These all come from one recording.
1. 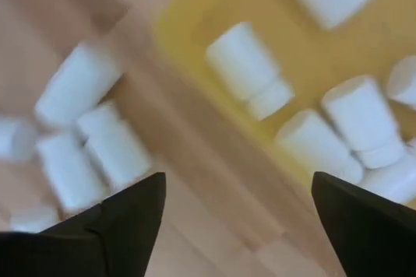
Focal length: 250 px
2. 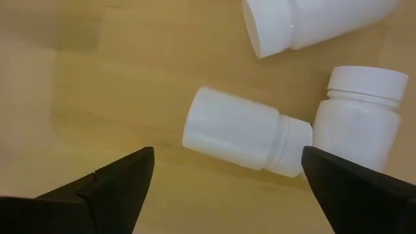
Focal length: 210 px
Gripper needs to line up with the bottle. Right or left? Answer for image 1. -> right
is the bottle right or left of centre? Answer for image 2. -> right
